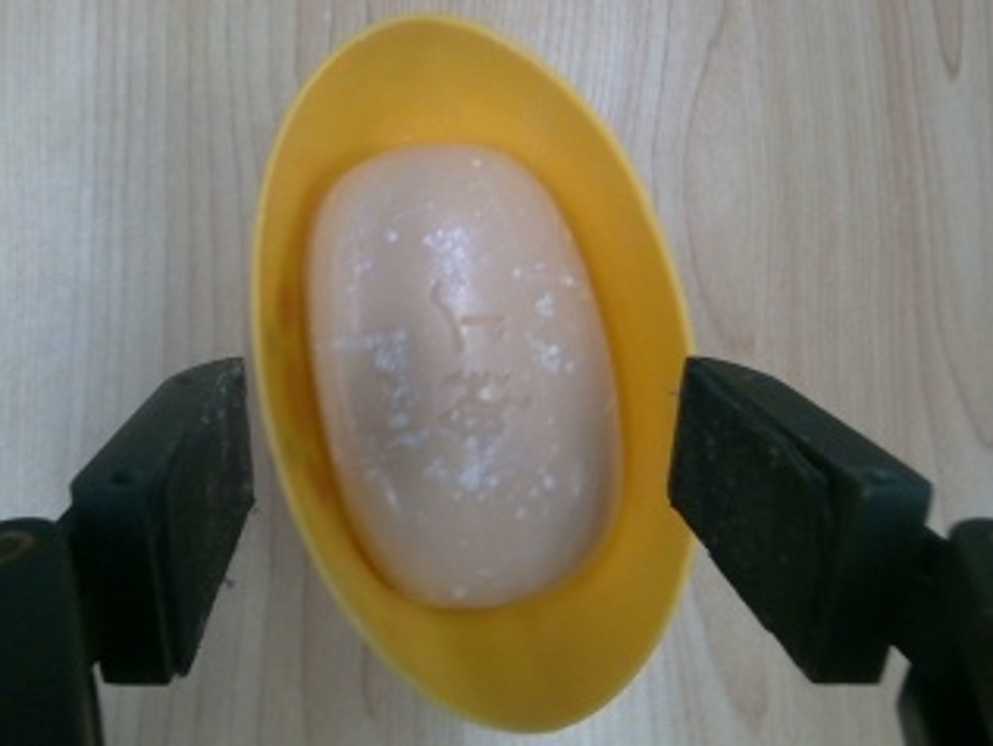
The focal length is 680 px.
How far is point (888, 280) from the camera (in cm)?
17.5
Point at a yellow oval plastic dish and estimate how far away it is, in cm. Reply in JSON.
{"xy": [524, 662], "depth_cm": 12.3}
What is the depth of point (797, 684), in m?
0.166
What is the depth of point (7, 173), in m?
0.181
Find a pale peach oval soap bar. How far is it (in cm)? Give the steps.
Position in the image: (468, 399)
Opposite edges: (412, 149), (512, 599)
Size in the image = sqrt((512 - 412)^2 + (599 - 149)^2) = 461 px
Real size: about 8.7 cm
Distance = focal length * real size / size in the image = 680 * 8.7 / 461 = 12.8 cm
